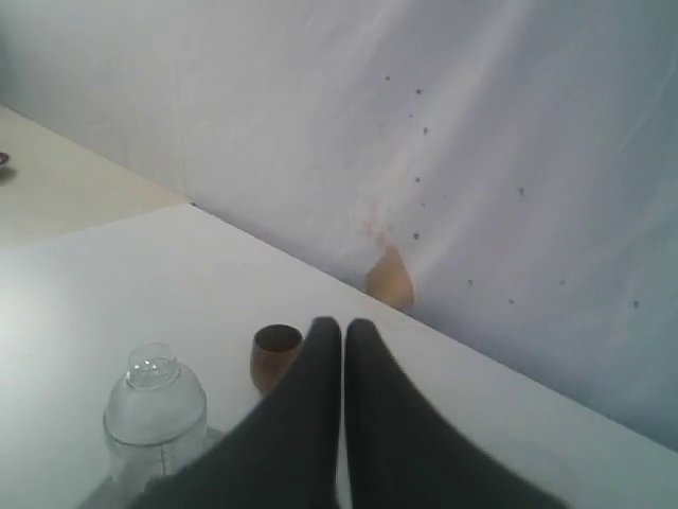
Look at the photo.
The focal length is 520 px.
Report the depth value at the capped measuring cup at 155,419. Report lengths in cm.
43.0 centimeters.
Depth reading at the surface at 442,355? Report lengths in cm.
83.8 centimeters.
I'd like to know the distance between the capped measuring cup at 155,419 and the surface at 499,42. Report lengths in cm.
61.5 centimeters.
